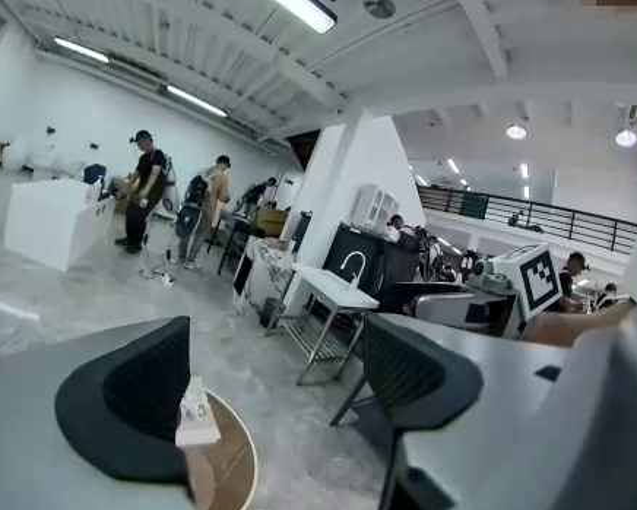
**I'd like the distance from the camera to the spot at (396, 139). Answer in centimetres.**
399.5 cm

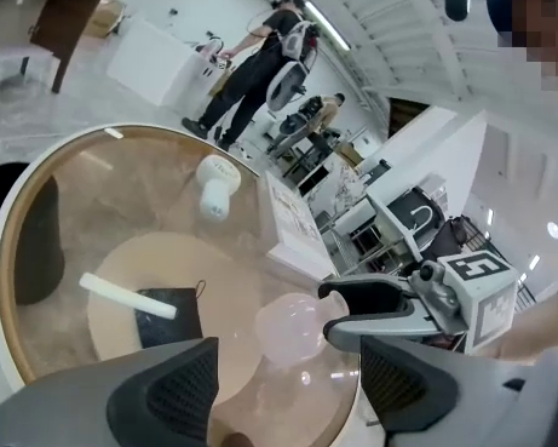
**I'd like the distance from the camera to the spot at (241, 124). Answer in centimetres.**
172.8 cm

